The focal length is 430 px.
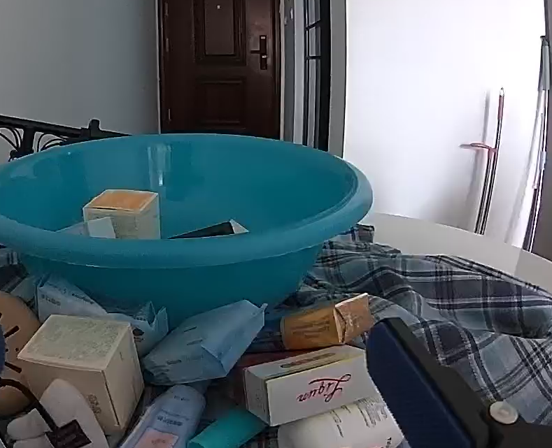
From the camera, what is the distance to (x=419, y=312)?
318 millimetres

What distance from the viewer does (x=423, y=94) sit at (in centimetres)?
155.4

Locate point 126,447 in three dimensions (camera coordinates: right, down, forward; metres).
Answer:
(-0.069, 0.115, 0.187)

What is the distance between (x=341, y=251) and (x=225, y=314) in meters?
0.23

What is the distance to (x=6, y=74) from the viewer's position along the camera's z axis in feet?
4.24

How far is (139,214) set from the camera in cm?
37.3

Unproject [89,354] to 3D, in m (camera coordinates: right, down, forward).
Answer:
(-0.088, 0.066, 0.189)

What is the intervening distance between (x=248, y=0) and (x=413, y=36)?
2.87 metres

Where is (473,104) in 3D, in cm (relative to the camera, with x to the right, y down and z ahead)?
(82.2, -45.6, 157.2)

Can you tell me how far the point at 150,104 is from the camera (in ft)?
12.26

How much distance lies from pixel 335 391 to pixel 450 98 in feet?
5.34

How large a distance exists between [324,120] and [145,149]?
2189 mm

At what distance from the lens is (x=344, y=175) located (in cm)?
38.2

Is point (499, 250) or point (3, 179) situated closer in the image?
point (3, 179)

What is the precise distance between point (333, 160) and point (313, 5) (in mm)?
2591

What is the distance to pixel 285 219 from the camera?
0.44 meters

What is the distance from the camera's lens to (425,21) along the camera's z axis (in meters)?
1.45

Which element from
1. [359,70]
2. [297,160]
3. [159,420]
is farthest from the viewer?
[359,70]

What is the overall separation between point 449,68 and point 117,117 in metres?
2.19

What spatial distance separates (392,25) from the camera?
4.783 ft

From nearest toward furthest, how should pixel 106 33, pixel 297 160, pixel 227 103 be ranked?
pixel 297 160 → pixel 106 33 → pixel 227 103

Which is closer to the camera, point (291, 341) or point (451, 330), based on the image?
point (291, 341)

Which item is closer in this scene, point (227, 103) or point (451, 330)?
point (451, 330)
